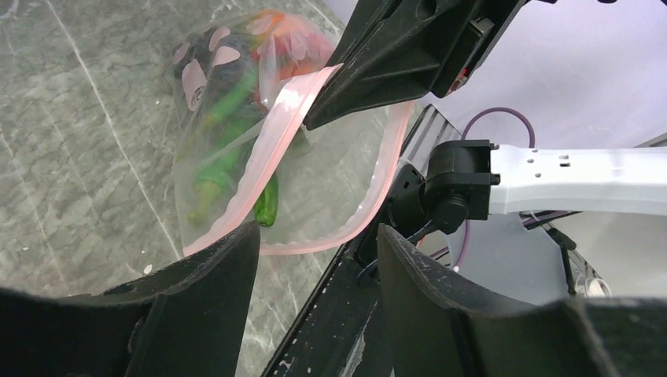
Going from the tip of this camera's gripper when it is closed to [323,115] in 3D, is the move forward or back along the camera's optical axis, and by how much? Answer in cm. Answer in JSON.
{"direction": "forward", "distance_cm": 3.0}

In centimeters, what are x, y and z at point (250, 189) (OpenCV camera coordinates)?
(-3.9, 0.0, 16.3)

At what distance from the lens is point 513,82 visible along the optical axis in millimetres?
565

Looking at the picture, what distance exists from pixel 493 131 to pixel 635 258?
56.6 centimetres

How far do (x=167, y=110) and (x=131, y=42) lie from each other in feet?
0.288

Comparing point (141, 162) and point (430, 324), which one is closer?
point (430, 324)

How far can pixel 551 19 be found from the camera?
1.589 ft

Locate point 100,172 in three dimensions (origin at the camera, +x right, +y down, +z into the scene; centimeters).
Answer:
(-20.2, -1.6, 29.2)

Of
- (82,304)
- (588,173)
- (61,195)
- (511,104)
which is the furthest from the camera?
(511,104)

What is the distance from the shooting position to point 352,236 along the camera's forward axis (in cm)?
24.6

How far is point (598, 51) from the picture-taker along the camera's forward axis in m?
0.484

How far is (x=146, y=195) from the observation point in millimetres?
305

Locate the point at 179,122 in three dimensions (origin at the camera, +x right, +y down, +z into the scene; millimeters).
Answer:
(-159, -71, 352)

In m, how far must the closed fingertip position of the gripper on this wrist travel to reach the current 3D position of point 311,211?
0.250

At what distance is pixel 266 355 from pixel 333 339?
0.242 feet

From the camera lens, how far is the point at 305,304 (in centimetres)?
35.3

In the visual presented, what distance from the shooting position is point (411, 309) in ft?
0.278

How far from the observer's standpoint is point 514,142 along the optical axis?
0.628 metres

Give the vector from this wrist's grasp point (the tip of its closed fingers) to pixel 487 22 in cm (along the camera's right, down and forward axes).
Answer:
(8.3, -10.2, 1.9)

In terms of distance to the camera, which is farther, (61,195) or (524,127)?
(524,127)

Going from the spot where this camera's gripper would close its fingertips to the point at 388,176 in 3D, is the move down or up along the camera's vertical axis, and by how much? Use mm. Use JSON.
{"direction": "up", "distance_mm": 28}

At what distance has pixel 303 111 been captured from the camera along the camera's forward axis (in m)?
0.157

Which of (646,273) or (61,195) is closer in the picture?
(61,195)

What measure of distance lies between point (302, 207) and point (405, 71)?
0.241m

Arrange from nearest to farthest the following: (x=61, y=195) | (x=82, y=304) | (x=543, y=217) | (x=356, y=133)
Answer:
1. (x=82, y=304)
2. (x=61, y=195)
3. (x=356, y=133)
4. (x=543, y=217)

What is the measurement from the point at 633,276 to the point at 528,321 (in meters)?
1.128

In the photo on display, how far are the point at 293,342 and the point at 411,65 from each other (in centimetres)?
26.8
